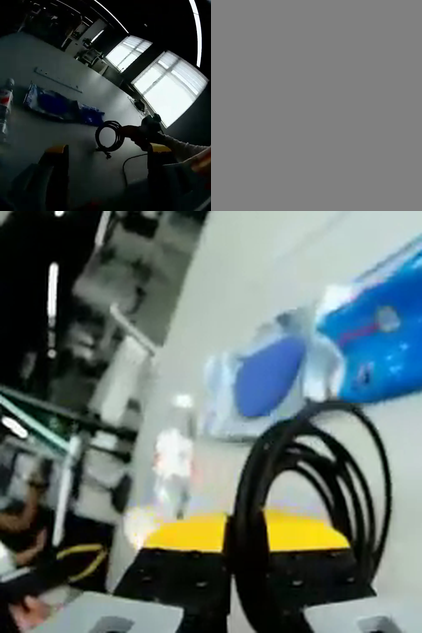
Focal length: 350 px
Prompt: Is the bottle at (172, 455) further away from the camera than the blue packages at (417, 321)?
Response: yes

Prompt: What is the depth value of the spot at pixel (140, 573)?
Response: 78 mm

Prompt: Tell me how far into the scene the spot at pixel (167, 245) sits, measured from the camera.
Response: 3721 mm

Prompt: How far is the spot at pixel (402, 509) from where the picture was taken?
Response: 171 mm

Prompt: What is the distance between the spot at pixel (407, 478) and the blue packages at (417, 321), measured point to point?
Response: 92 mm

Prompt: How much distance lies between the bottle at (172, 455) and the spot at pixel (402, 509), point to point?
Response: 307 mm

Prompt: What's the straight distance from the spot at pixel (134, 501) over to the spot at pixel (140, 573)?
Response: 664 mm

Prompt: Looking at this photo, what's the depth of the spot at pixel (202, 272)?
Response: 796 mm

